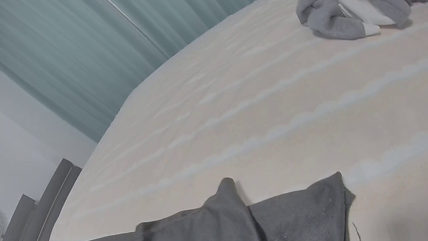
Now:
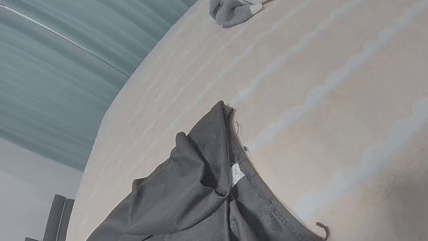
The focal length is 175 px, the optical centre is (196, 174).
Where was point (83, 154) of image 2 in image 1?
[101, 125]
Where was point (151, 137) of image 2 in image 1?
[184, 157]
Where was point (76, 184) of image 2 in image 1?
[85, 158]
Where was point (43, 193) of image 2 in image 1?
[51, 154]
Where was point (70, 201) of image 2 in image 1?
[76, 170]
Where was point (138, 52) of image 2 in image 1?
[185, 36]
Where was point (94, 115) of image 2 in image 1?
[122, 89]
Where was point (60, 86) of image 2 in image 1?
[94, 51]
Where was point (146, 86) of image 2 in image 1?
[188, 77]
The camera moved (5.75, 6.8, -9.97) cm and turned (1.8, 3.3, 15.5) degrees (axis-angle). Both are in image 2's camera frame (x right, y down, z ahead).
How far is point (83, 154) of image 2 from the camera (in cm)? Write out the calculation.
Match in image 1: (101, 125)
Lens distortion: too large to triangulate
Depth by eye: about 211.5 cm
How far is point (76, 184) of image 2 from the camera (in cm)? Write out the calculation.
Match in image 1: (85, 158)
Lens distortion: too large to triangulate
Depth by eye: about 222.9 cm
